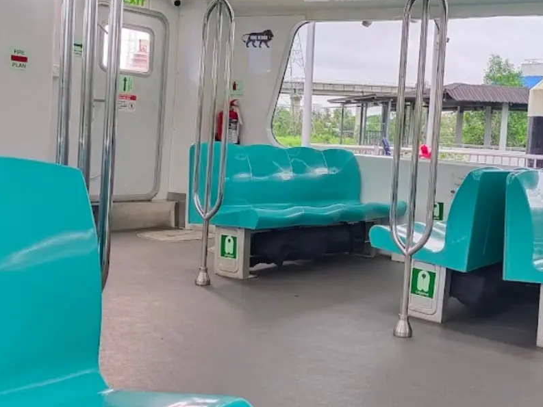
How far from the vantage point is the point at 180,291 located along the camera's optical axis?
462 centimetres

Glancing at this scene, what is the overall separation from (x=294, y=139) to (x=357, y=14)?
1.38 metres

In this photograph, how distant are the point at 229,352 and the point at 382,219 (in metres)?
3.16

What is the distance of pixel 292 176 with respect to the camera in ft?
19.3

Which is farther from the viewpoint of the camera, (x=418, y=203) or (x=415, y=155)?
(x=418, y=203)

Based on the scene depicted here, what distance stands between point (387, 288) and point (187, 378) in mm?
2268

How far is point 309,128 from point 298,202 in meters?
1.44

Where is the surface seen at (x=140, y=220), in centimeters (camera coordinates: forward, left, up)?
(723, 127, -16)

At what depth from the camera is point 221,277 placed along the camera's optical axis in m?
5.13

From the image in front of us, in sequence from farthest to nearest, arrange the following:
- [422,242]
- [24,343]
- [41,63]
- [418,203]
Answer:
[418,203] > [41,63] > [422,242] > [24,343]

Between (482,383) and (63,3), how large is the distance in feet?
7.67

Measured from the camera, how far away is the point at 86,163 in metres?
1.81

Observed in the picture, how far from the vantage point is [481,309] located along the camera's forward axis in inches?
178

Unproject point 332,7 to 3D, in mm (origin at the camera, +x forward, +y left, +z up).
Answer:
(6681, -564, 1811)

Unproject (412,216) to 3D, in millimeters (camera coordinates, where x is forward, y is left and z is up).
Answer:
(3739, -729, -67)

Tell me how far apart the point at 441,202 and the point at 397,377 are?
319 centimetres

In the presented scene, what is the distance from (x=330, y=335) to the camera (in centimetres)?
378

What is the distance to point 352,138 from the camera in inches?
281

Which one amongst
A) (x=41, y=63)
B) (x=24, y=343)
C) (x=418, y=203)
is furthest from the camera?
(x=418, y=203)

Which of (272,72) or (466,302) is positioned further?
(272,72)

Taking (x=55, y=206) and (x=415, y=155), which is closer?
(x=55, y=206)

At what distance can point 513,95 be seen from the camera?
20.6 ft

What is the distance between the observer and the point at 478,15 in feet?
19.5
